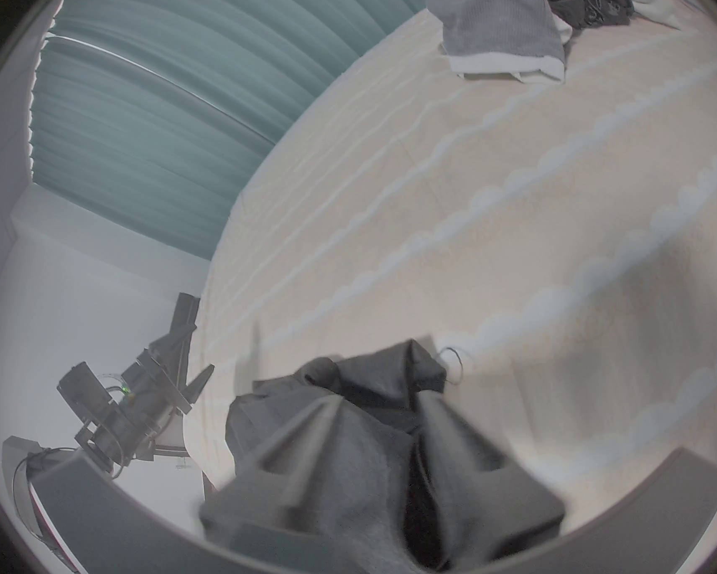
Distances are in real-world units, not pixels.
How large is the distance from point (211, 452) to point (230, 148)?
1739 mm

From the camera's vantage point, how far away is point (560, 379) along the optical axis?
0.233ft

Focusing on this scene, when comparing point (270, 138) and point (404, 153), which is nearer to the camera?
point (404, 153)

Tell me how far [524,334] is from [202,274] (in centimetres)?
273.8

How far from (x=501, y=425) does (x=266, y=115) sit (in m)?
1.718

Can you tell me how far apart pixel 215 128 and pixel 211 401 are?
1.632m

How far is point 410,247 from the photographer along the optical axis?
16.0 centimetres

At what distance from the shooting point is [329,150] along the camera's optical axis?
14.24 inches

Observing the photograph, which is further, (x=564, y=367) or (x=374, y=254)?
(x=374, y=254)

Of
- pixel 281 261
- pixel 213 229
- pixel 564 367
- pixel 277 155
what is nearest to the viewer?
pixel 564 367

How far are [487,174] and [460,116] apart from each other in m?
0.092

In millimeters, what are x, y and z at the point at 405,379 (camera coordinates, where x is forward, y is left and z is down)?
(91, -21, 41)

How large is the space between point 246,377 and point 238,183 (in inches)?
69.42

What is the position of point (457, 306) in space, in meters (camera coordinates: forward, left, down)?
(0.121, -0.059, 0.012)

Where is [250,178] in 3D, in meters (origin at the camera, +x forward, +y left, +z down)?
(1.526, 0.872, -0.856)

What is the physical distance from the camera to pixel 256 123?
116.0 centimetres

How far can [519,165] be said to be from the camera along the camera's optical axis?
0.113 m

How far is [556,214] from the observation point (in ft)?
0.296

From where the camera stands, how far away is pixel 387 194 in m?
0.200

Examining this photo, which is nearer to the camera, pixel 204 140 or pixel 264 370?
pixel 264 370

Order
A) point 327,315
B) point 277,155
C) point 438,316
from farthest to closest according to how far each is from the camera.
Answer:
point 277,155
point 327,315
point 438,316

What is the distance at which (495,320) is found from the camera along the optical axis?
103 millimetres

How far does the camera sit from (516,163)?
0.375 ft
